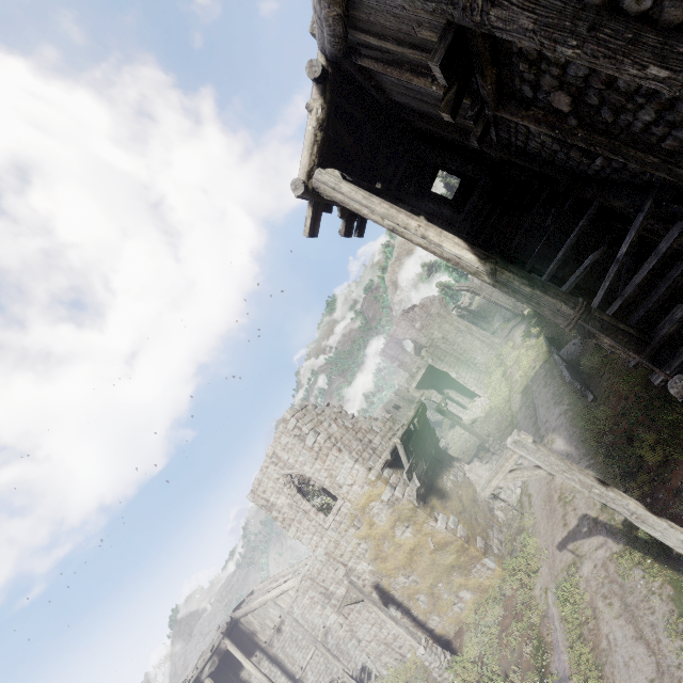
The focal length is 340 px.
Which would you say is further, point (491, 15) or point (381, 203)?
point (381, 203)

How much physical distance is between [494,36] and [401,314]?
34940 mm

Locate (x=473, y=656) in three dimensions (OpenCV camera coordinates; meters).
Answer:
(4.90, 11.72, 12.69)

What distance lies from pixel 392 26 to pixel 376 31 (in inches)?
18.4

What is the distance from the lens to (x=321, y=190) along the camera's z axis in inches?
258

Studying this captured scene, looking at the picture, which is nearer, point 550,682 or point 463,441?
point 550,682

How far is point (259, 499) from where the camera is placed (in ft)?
60.1

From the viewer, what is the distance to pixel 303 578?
65.0 ft

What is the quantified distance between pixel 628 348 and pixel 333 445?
12904 mm

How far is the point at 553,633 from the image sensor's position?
947 centimetres

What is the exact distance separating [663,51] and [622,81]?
92 centimetres

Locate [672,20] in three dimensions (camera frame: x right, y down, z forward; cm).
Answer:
(206, -199, 212)

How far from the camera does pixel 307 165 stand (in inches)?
255

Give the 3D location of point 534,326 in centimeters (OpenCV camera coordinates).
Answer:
(1567, -126, 2778)

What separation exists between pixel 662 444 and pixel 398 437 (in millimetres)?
8601

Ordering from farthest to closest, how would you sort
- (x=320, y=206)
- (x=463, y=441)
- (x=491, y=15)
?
(x=463, y=441) > (x=320, y=206) > (x=491, y=15)

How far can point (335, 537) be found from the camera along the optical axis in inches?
656

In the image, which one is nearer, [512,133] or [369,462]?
[512,133]

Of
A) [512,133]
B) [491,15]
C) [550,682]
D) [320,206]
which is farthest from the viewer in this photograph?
[550,682]

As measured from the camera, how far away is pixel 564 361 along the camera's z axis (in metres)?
17.9

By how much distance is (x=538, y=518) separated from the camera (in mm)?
13328

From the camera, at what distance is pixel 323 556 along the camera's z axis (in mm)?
17188

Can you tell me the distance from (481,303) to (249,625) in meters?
56.8
